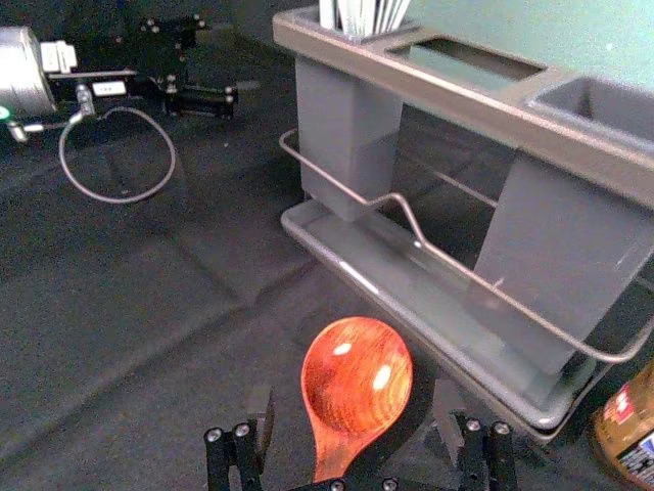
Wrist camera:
In the real scene, the point at (452, 213) and the point at (410, 120) are separated by 0.184 m, point to point.
In the comparison between the point at (549, 211) and the point at (410, 120), the closer to the camera is the point at (549, 211).
Comparing the point at (435, 463) and the point at (620, 77), the more distant object is the point at (620, 77).
